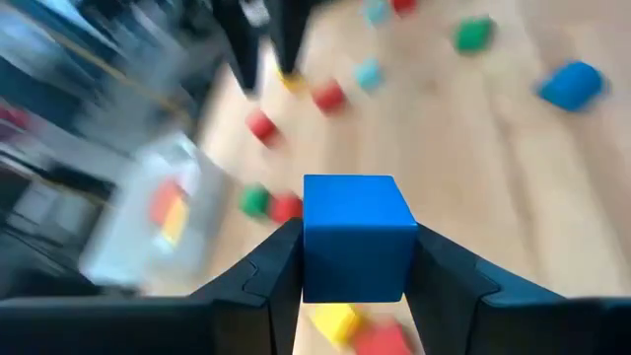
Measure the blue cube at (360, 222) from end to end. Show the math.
Actual size ~ 4.1 cm
Opposite edges: (360, 176), (360, 302)
Size in pixels = 302 - 176 = 126 px
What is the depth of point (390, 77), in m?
0.406
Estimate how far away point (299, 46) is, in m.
0.240
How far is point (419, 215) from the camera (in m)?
0.291
